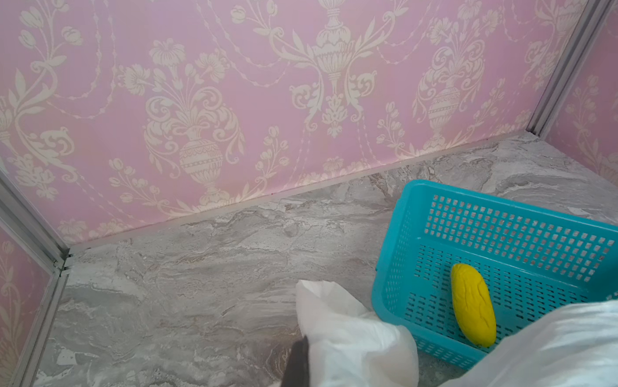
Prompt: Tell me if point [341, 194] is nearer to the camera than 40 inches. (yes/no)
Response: Yes

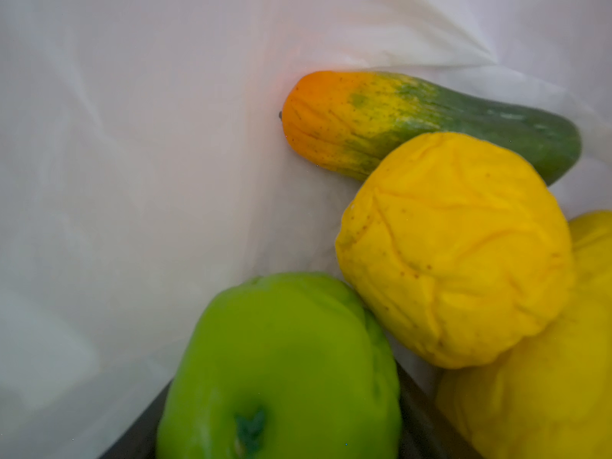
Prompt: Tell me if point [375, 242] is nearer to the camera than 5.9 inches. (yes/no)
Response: Yes

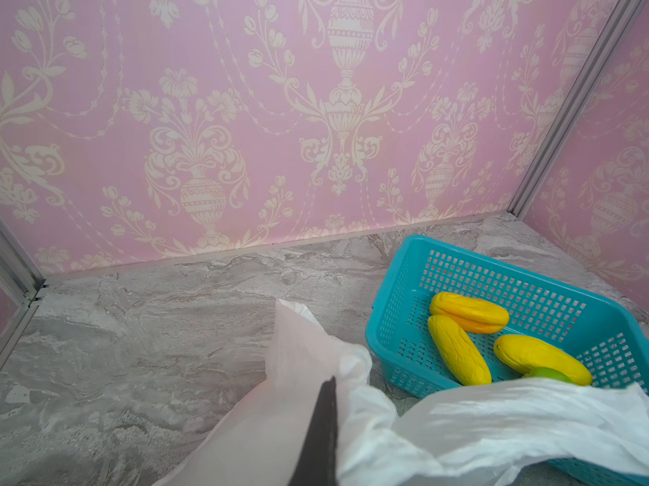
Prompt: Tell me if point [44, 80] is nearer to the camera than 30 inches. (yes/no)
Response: Yes

